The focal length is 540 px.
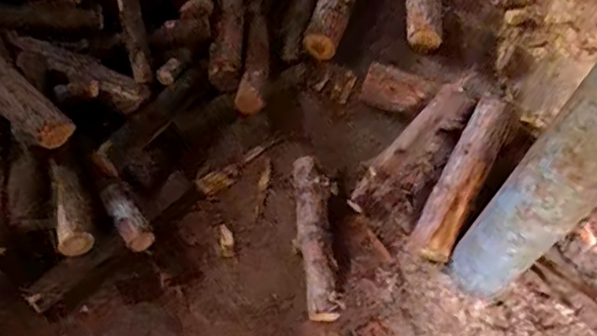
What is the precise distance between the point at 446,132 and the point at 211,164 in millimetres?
762

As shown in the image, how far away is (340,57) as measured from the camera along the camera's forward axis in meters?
2.087

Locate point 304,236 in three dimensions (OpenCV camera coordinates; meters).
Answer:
(0.016, 0.187, 1.482)

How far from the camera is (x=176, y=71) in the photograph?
5.764 ft

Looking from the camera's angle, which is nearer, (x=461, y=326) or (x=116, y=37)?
(x=461, y=326)

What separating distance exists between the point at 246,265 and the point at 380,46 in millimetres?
1069

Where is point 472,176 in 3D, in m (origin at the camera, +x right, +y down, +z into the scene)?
(0.499, 0.024, 1.553)

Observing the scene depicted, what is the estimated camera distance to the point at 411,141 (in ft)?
5.495

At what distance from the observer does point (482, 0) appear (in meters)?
2.312

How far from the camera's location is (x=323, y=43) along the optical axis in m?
1.965

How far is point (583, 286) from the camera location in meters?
1.574

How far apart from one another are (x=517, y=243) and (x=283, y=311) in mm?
624

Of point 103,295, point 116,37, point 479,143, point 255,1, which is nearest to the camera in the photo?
point 103,295

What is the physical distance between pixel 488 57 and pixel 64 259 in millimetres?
1655

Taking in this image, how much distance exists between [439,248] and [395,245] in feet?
0.524

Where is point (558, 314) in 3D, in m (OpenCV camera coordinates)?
(0.733, 0.412, 1.524)

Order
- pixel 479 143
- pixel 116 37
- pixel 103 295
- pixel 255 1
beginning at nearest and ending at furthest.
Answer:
pixel 103 295
pixel 479 143
pixel 116 37
pixel 255 1

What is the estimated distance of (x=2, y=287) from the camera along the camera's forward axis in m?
1.328

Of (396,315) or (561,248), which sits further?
(561,248)

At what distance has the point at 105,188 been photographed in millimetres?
1569

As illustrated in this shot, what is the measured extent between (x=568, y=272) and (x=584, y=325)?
0.154 m

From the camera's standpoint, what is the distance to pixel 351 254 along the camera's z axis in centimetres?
150.0

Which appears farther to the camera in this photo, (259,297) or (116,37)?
(116,37)
